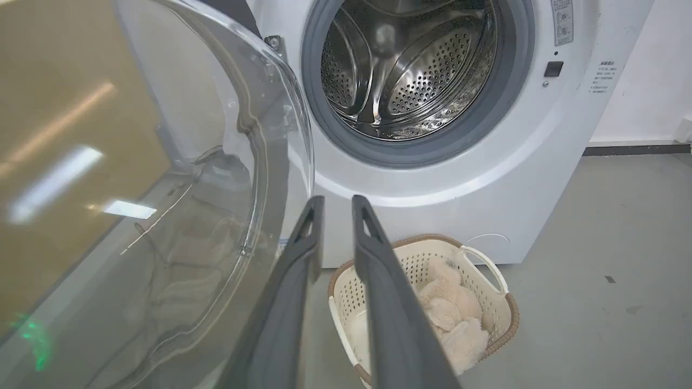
- Under 240 mm from the camera, the spot at pixel (537, 208)?
Options: Yes | No
- No
- The spot at pixel (321, 340) from the spot at pixel (496, 78), distance?
Options: 596 mm | 187 mm | 1065 mm | 333 mm
- 596 mm
- which is deeper the spot at pixel (321, 340) or the spot at pixel (496, 78)
Options: the spot at pixel (496, 78) | the spot at pixel (321, 340)
- the spot at pixel (321, 340)
- Work out how far the spot at pixel (417, 148) is from the camera's viewpoint.
Options: 306 mm | 483 mm | 764 mm | 193 mm
- 483 mm
- Would you say the spot at pixel (513, 70) or the spot at pixel (438, 236) is farther from the camera?
Options: the spot at pixel (513, 70) | the spot at pixel (438, 236)
- the spot at pixel (438, 236)
- Along the viewing direction, how far away is the spot at pixel (518, 157)?
Options: 1481 mm | 2659 mm | 460 mm | 825 mm
- 460 mm
- Report the point-to-point distance between the spot at pixel (438, 236) and the spot at pixel (417, 148).
Options: 82 mm | 130 mm | 205 mm
- 205 mm
- For the log: distance between the spot at pixel (537, 208) and the spot at pixel (513, 70)?
Options: 290 mm | 612 mm
- 290 mm
